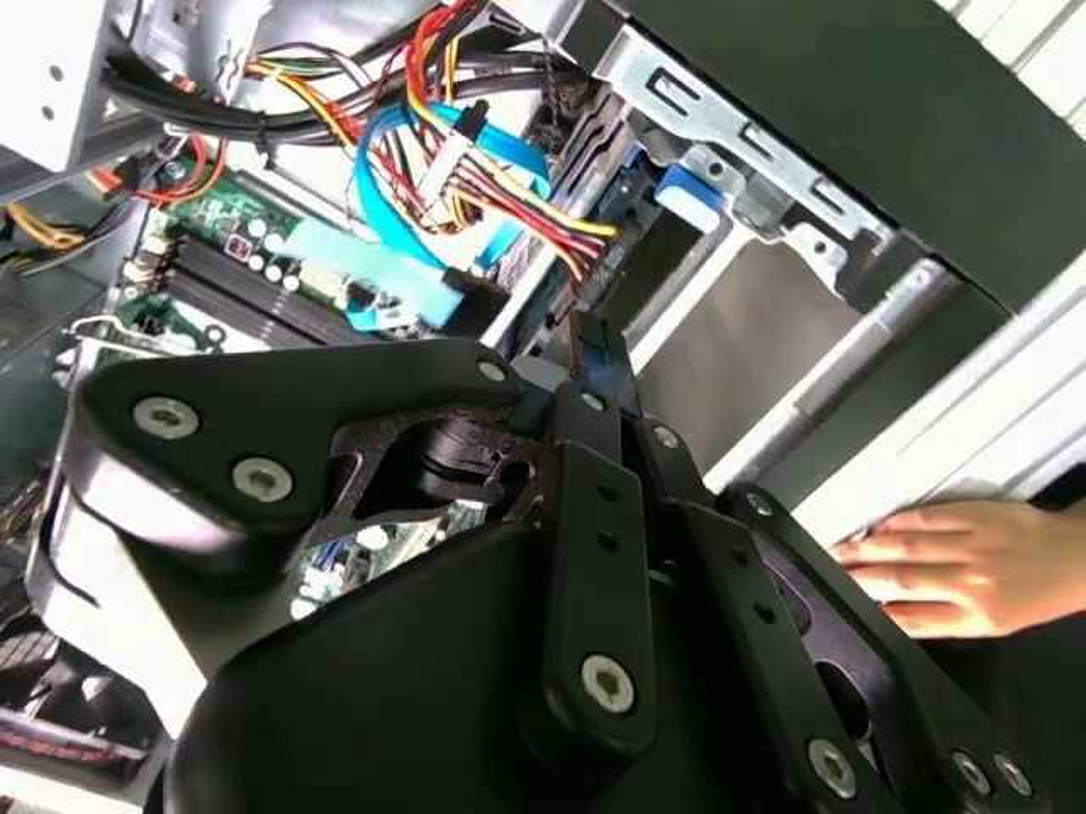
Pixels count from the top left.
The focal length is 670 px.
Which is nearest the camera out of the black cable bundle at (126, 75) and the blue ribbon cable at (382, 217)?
the blue ribbon cable

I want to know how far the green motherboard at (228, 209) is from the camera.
31.4cm

